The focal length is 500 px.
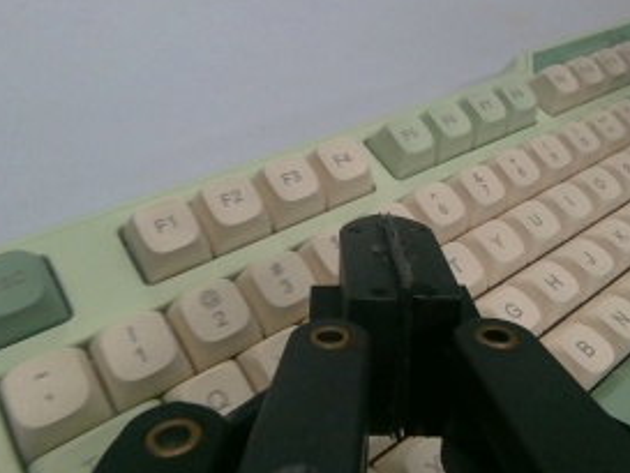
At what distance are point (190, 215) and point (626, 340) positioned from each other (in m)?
0.122

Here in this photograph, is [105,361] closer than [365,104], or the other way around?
[105,361]

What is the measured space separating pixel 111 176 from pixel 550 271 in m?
0.154

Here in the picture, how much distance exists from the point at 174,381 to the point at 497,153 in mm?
135

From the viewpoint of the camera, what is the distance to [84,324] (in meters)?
0.117

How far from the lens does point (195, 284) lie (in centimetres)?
12.7

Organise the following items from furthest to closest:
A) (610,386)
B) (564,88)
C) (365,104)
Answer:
(365,104) → (564,88) → (610,386)

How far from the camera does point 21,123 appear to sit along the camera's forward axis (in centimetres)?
19.8

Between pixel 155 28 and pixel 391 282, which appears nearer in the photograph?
pixel 391 282

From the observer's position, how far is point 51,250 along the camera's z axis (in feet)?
0.416

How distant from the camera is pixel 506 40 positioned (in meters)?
0.301

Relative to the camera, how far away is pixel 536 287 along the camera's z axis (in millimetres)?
140

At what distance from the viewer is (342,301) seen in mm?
83

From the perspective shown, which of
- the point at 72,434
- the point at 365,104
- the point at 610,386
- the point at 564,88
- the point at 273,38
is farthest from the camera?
the point at 273,38

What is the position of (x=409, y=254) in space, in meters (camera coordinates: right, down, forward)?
(0.016, 0.003, 0.086)

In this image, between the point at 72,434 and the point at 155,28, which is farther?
the point at 155,28

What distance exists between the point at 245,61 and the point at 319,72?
36mm

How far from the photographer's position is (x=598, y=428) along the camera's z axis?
52 millimetres

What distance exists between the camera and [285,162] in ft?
0.475

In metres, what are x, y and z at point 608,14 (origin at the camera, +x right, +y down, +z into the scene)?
(0.206, -0.156, 0.348)

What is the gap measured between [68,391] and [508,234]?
124 millimetres

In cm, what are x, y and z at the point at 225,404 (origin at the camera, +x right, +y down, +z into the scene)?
(-1.9, 3.6, 10.6)

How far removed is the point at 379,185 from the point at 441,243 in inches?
1.10
